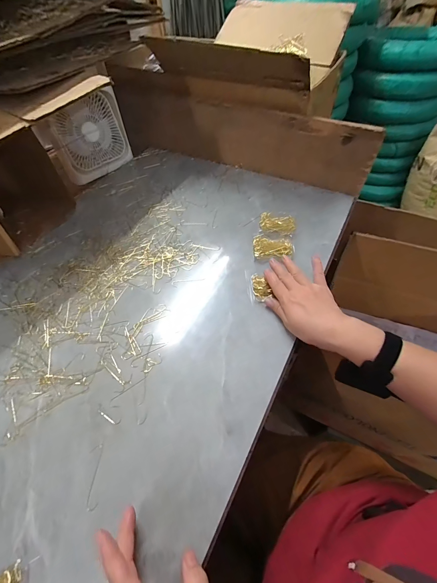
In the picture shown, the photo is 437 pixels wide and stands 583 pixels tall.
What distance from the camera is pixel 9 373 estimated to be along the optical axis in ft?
1.30

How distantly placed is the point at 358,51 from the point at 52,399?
167.1 cm

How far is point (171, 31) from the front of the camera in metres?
1.28

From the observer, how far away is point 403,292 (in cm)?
74.8

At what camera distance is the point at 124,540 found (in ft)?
0.80

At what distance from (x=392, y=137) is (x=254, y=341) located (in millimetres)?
1475

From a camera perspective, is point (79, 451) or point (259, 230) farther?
point (259, 230)

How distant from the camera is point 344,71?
1.24 metres

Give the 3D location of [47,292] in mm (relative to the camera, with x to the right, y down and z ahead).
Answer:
(-313, 3, 483)

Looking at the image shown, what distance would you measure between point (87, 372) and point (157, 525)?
0.691 ft

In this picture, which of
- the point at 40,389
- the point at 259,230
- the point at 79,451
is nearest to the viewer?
the point at 79,451

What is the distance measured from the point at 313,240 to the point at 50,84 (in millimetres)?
546

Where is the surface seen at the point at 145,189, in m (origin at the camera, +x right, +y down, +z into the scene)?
(-0.187, -0.264, 0.680)

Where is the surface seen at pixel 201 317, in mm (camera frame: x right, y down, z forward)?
(-29, 44, 438)

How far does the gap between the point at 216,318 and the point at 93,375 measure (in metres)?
0.20

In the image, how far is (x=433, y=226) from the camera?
983mm

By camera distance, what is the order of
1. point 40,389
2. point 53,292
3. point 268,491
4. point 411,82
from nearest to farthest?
1. point 40,389
2. point 268,491
3. point 53,292
4. point 411,82

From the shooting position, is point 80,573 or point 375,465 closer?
point 80,573

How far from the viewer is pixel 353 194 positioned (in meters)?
0.64

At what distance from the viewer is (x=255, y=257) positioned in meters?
0.50

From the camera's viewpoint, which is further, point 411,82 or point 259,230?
point 411,82

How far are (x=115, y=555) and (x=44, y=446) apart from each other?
174 mm

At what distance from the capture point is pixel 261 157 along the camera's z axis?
0.68 m
